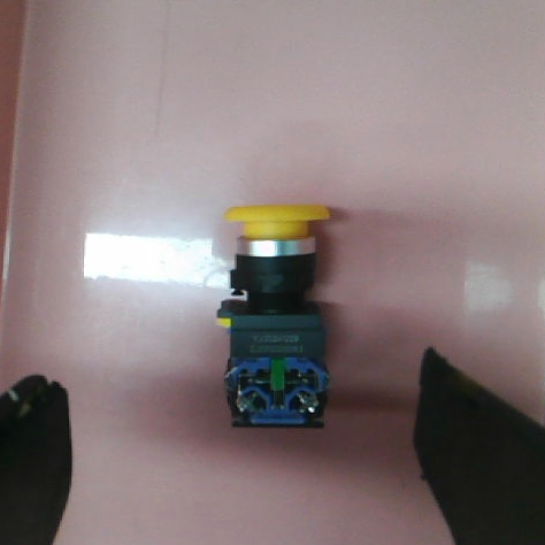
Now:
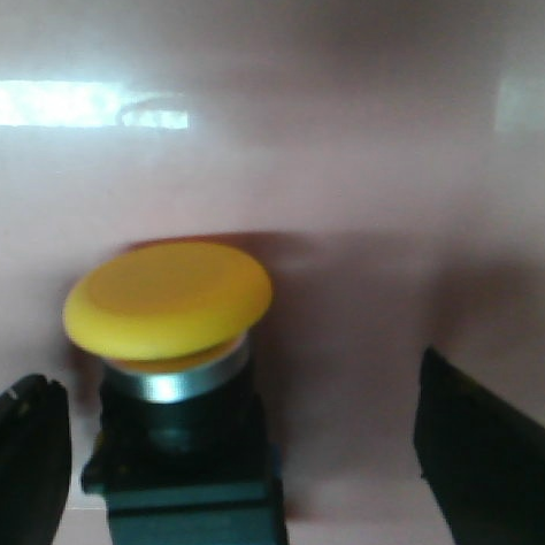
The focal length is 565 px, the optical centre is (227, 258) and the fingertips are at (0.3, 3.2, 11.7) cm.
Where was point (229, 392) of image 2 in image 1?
[299, 261]
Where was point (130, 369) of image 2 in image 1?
[250, 240]
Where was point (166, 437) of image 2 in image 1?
[265, 280]
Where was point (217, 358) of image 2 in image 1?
[296, 240]
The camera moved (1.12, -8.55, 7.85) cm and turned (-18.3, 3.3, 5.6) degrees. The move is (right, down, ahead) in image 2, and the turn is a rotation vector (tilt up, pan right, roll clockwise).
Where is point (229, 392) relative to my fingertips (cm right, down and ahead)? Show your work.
In image 1: (299, 261)
Lens distortion: small
Without the rotation = (299, 261) rotated by (18.3, -3.3, -5.6) degrees = (260, 69)
Shift in y = 69 − 392 = -323 px
Pixels from centre = 69 − 258 = -189 px
Depth = (focal length × move down − pixels from centre × move ahead) / shift = (565 × (-8.55) − (-189) × 7.85) / (-323) = (-4830.75 − (-1483.65)) / (-323) = -3347.1 / (-323) = 10.4 cm
Right of the camera = (x − centre x) × depth / focal length = (229 − 227) × 10.4 / 565 = 0.0 cm
Down from the camera = (y − centre y) × depth / focal length = (392 − 258) × 10.4 / 565 = 2.5 cm
Offset = (right, down, depth) − fingertips = (0.0, 2.5, 10.4) − (0.3, 3.2, 11.7) = (-0.3, -0.7, -1.3) cm
Between the fingers? maybe
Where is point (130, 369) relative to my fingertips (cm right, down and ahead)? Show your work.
In image 1: (250, 240)
Lens distortion: small
Without the rotation = (250, 240) rotated by (18.3, -3.3, -5.6) degrees = (206, 51)
Shift in y = 51 − 369 = -318 px
Pixels from centre = 51 − 258 = -207 px
Depth = (focal length × move down − pixels from centre × move ahead) / shift = (565 × (-8.55) − (-207) × 7.85) / (-318) = (-4830.75 − (-1624.95)) / (-318) = -3205.8 / (-318) = 10.1 cm
Right of the camera = (x − centre x) × depth / focal length = (130 − 227) × 10.1 / 565 = -1.7 cm
Down from the camera = (y − centre y) × depth / focal length = (369 − 258) × 10.1 / 565 = 2.0 cm
Offset = (right, down, depth) − fingertips = (-1.7, 2.0, 10.1) − (0.3, 3.2, 11.7) = (-2.0, -1.2, -1.6) cm
Between the fingers? maybe
